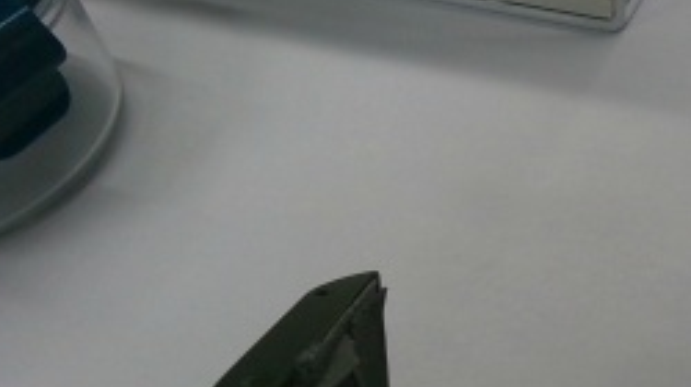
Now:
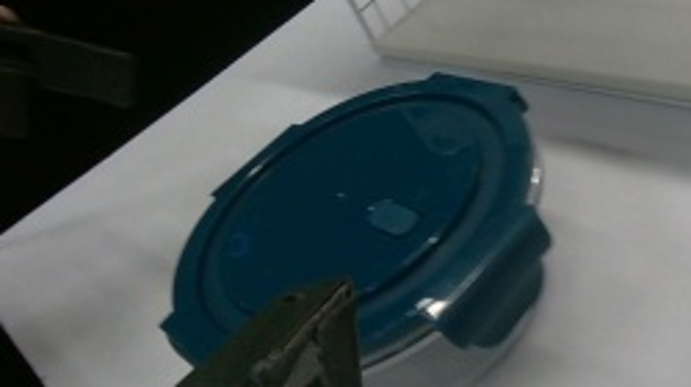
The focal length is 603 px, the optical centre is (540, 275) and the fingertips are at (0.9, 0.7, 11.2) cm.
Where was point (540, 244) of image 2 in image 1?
[54, 55]
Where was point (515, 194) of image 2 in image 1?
out of view
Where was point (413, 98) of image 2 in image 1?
out of view
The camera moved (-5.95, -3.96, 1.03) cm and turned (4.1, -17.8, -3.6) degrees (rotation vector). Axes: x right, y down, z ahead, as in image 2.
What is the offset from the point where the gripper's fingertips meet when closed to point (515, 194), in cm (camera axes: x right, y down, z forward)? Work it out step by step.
Match in image 1: out of view, so can't triangulate
Estimated depth: about 19.8 cm
Right of the camera = (x - centre x) * depth / focal length = (515 - 540) * 19.8 / 603 = -0.8 cm
Down from the camera = (y - centre y) * depth / focal length = (194 - 275) * 19.8 / 603 = -2.7 cm
From the fingertips = (right, down, depth) - fingertips = (-0.8, -2.7, 19.8) - (0.9, 0.7, 11.2) = (-1.7, -3.4, 8.6) cm
Between the fingers? no
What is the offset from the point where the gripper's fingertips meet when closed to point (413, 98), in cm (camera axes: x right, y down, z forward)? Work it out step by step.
Match in image 1: out of view, so can't triangulate
Estimated depth: about 25.8 cm
Right of the camera = (x - centre x) * depth / focal length = (413 - 540) * 25.8 / 603 = -5.4 cm
Down from the camera = (y - centre y) * depth / focal length = (98 - 275) * 25.8 / 603 = -7.6 cm
From the fingertips = (right, down, depth) - fingertips = (-5.4, -7.6, 25.8) - (0.9, 0.7, 11.2) = (-6.3, -8.3, 14.6) cm
Between the fingers? no
